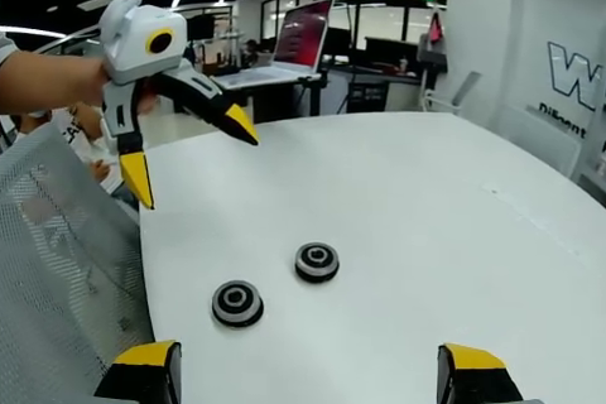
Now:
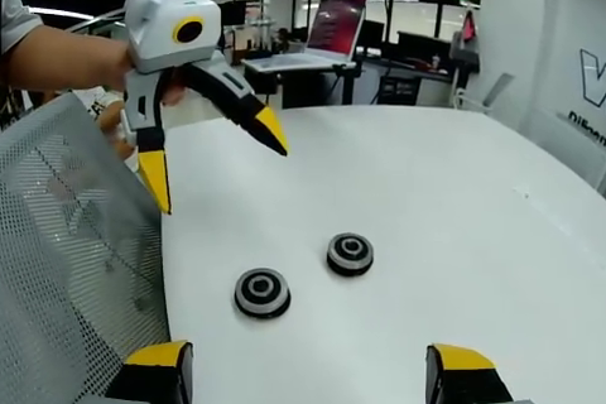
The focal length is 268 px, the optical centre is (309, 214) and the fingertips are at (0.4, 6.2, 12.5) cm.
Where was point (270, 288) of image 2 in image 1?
[244, 298]
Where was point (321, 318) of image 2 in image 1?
[294, 324]
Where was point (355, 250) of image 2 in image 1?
[321, 258]
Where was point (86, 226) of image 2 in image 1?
[72, 249]
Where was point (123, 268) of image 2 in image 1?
[106, 289]
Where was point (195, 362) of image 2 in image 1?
[182, 363]
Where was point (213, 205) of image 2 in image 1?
[188, 219]
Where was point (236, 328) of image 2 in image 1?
[215, 337]
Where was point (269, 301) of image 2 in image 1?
[243, 310]
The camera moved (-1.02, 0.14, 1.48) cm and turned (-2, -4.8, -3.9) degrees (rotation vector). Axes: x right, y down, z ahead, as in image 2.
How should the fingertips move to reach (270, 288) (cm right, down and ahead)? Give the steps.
In image 1: (244, 298)
Lens distortion: small
With the camera's turn undone = (244, 298) rotated by (2, 4.8, 3.9) degrees = (263, 283)
Shift in x = 263 − 270 = -7 px, too small to triangulate
Estimated depth ≈ 20.1 cm
Right of the camera ≈ -3.0 cm
Down from the camera ≈ 5.7 cm
From the fingertips = (right, down, depth) − fingertips = (-3.0, 5.7, 20.1) − (0.4, 6.2, 12.5) = (-3.4, -0.5, 7.6) cm
Between the fingers? no
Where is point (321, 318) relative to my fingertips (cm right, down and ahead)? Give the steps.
In image 1: (294, 324)
Lens distortion: too large to triangulate
Estimated depth ≈ 20.5 cm
Right of the camera ≈ 0.9 cm
Down from the camera ≈ 8.4 cm
From the fingertips = (right, down, depth) − fingertips = (0.9, 8.4, 20.5) − (0.4, 6.2, 12.5) = (0.5, 2.2, 8.0) cm
Between the fingers? no
